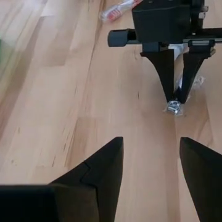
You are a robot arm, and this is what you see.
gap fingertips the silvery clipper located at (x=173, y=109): 0.173 metres
